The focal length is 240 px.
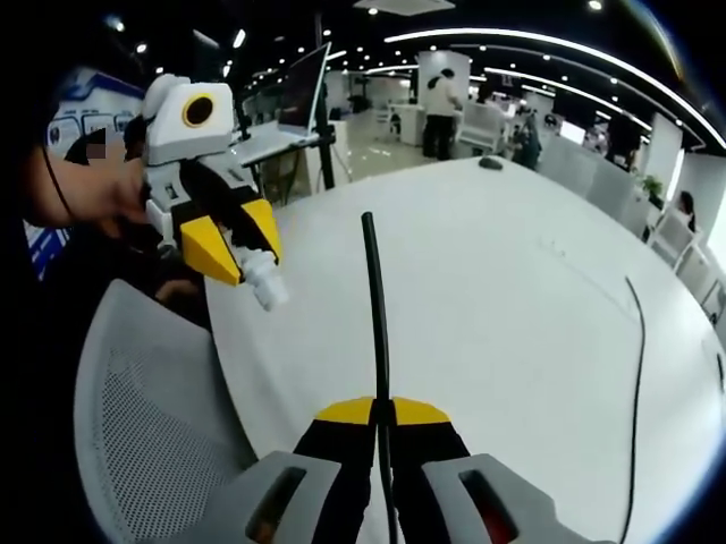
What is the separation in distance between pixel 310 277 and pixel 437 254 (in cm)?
20.6

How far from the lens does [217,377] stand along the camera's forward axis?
0.784 feet

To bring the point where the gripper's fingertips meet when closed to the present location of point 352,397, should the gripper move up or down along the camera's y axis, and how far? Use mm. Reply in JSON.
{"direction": "down", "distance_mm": 57}

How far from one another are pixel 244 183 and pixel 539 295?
40.5 cm

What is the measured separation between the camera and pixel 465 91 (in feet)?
12.135

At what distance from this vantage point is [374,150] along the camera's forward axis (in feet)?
11.634

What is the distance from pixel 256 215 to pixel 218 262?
0.143 feet

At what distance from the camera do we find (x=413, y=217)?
47.1 cm

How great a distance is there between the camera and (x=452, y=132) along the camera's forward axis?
275.7cm

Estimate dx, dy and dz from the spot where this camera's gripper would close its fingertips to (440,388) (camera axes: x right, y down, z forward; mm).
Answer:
(67, 51, 103)

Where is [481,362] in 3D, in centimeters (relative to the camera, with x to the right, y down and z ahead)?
(12.4, 9.3, 24.7)

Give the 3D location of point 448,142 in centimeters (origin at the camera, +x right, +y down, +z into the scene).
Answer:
(106.7, -198.2, 288.6)

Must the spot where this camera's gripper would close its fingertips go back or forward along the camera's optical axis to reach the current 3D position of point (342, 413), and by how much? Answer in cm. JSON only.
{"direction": "back", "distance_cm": 4.2}

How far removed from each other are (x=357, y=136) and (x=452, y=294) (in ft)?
15.879

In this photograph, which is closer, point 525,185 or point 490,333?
point 490,333

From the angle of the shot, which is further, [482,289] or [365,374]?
[482,289]

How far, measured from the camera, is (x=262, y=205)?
14.3 cm

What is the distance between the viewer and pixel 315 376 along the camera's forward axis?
0.793 ft

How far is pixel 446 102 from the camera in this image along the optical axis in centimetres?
244.0

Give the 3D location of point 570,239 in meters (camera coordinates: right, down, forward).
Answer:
(0.475, -0.101, 0.431)

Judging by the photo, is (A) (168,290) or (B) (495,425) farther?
(A) (168,290)

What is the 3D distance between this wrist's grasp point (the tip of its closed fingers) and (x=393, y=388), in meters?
0.118

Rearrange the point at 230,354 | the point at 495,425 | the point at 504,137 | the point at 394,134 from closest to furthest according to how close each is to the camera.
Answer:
the point at 495,425
the point at 230,354
the point at 504,137
the point at 394,134

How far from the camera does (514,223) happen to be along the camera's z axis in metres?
0.463

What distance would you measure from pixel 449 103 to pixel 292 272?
10.967ft

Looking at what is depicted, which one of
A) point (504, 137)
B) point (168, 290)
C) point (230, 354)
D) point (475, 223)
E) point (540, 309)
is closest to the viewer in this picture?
point (230, 354)

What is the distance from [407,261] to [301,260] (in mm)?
172
